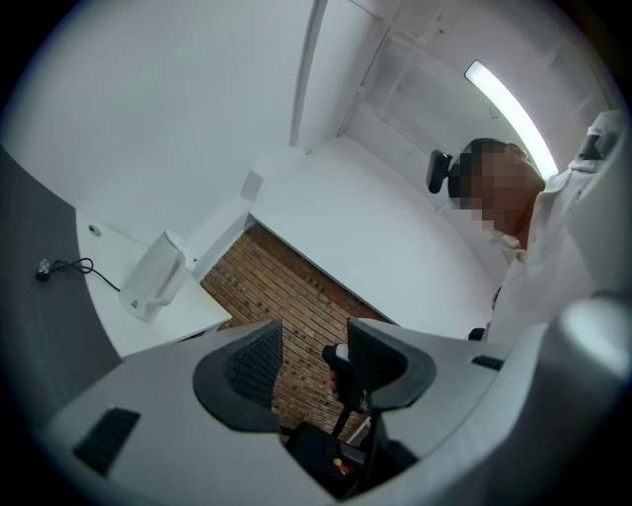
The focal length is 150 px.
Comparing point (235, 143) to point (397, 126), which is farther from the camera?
point (397, 126)

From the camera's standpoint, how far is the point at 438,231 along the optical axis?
5.311 ft

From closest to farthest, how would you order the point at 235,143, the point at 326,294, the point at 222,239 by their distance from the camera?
the point at 235,143
the point at 222,239
the point at 326,294

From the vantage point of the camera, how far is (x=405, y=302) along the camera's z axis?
123.1 cm

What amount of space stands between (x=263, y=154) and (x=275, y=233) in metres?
0.642

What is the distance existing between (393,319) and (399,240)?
2.533 ft

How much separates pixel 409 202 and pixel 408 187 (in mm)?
255

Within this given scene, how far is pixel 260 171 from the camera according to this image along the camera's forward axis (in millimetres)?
1035

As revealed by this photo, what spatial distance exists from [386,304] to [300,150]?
5.207 ft

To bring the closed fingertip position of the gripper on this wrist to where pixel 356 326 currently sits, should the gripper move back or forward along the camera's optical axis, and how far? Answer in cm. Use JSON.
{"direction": "back", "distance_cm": 2.5}

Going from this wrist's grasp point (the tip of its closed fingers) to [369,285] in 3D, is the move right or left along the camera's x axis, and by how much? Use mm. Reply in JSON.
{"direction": "right", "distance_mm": 444}

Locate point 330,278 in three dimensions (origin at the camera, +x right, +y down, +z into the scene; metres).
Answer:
(0.123, 0.254, 1.277)

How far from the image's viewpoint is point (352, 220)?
133.8 centimetres

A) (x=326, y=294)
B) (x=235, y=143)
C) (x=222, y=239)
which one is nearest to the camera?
(x=235, y=143)

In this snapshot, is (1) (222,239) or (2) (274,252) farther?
(2) (274,252)

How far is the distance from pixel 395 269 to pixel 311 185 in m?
1.127

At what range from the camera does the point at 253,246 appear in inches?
47.82

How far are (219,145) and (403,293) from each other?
178.5 cm

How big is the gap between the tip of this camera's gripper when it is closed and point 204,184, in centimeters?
104.5

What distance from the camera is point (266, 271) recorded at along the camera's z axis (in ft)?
3.867

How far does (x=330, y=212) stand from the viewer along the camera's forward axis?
131.3cm

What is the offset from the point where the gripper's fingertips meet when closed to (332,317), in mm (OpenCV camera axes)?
(127, 523, 1071)

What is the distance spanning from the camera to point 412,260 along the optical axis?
54.45 inches

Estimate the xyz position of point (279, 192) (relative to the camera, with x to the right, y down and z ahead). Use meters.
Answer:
(-0.323, -0.509, 1.266)

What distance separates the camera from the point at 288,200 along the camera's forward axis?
1261 millimetres

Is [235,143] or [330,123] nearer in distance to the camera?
[235,143]

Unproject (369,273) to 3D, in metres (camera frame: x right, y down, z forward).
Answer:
(0.460, 0.208, 1.228)
